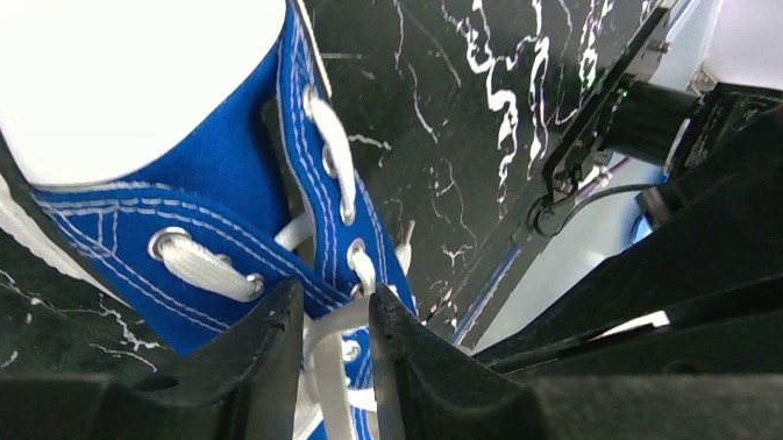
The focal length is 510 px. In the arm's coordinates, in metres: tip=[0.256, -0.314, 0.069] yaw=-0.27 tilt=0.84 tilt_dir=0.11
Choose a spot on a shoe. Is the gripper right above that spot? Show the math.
Shoe: pixel (91, 80)
Going straight down, the gripper lands at: (333, 288)
Offset right in the image ≈ -0.047 m
Offset up in the image ≈ 0.069 m
Image right, in the arm's axes = (cos(yaw), sin(yaw)) = (cos(-0.27), sin(-0.27)) = (0.964, -0.267)
Image up, in the arm's axes = (-sin(yaw), cos(yaw)) = (0.267, 0.964)
Move = offset right * image right + offset up * image up = -0.047 * (0.964, -0.267) + 0.069 * (0.267, 0.964) = (-0.027, 0.079) m
New position = tip + move = (0.256, -0.314) + (-0.027, 0.079) = (0.229, -0.235) m
Distance to move = sqrt((-0.027)^2 + 0.079^2) = 0.083 m
Lined up (within 0.02 m)? 0.083 >= 0.02, so no
